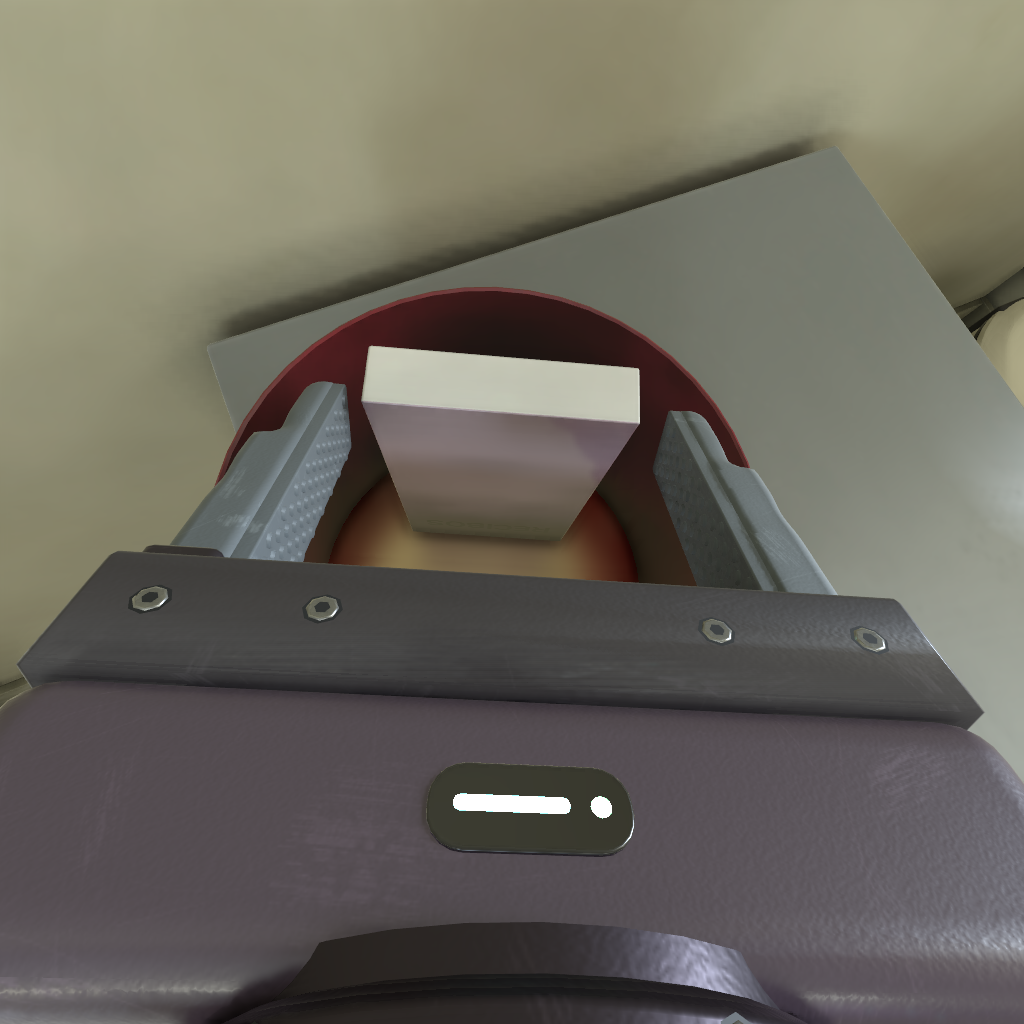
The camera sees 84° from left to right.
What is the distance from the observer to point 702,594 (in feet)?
0.260

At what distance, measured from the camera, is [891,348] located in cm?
33.7

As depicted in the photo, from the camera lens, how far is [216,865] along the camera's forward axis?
47 millimetres

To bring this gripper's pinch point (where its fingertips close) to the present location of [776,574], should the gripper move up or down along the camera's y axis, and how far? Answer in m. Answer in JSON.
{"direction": "down", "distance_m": 0.035}

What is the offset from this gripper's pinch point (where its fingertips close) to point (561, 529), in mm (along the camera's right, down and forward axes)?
(24, 32, 100)

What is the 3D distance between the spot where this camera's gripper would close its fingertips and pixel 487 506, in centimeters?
7.5

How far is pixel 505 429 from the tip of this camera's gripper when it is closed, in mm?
3

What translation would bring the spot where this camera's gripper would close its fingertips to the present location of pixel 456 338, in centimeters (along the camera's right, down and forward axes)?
(-1.8, -3.8, 4.1)

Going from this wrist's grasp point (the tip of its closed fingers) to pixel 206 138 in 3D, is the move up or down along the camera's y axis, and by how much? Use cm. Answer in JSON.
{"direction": "up", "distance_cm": 12.5}

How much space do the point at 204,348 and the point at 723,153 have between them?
34.4cm

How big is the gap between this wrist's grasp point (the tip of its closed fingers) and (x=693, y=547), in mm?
62

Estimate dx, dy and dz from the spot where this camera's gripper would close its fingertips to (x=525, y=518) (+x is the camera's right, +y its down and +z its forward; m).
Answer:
(0.007, 0.027, 0.086)

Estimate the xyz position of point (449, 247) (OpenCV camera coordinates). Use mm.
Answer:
(-37, -158, 339)

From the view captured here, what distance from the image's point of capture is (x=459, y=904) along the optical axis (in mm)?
46

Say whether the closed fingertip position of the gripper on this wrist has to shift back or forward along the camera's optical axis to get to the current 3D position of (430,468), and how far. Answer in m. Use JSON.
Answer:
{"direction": "forward", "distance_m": 0.031}

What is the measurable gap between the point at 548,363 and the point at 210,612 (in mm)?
111

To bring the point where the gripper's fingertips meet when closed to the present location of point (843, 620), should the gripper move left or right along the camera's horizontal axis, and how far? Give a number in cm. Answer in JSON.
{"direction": "right", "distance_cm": 4.7}

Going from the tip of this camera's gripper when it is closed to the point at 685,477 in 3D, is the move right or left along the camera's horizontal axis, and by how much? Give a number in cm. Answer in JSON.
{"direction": "right", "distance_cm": 4.4}

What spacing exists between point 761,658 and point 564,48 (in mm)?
290

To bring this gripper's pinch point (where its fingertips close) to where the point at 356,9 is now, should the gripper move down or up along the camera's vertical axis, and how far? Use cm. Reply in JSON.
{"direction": "up", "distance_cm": 15.9}
